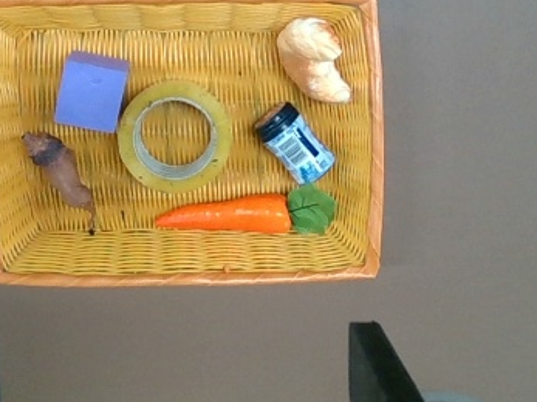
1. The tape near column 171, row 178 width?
That'd be about 4.5 inches.
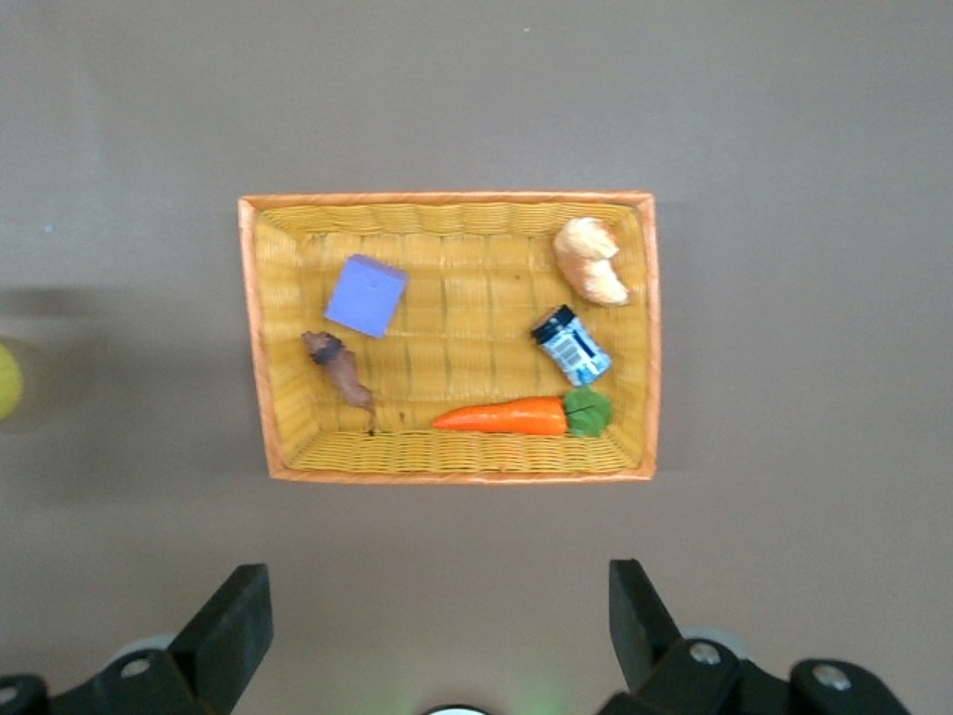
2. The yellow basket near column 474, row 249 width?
That'd be about 15.5 inches.
